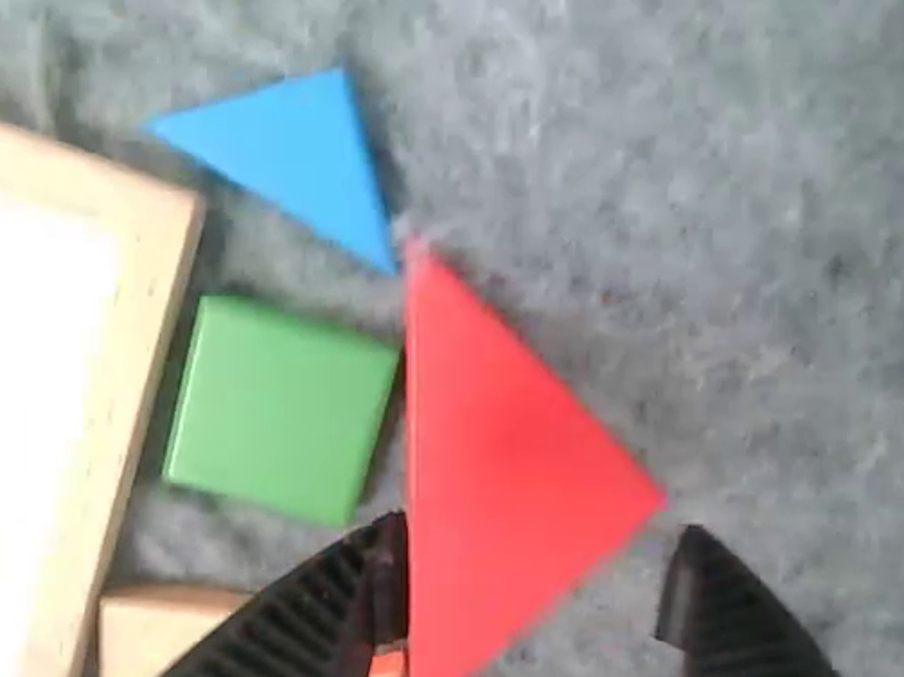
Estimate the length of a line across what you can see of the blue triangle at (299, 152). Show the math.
Physical size: about 2.3 cm
Edge pixels: (271, 200), (346, 75)
Size in the image = sqrt((346 - 271)^2 + (200 - 75)^2) = 146 px
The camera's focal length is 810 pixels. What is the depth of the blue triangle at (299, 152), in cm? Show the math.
Depth = focal length * physical size / size in the image = 810 * 2.3 / 146 = 12.8 cm
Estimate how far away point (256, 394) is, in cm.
14.3
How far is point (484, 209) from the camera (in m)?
0.143
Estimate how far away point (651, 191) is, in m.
0.142
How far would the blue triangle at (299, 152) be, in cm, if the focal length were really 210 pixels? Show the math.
Depth = focal length * physical size / size in the image = 210 * 2.3 / 146 = 3.3 cm
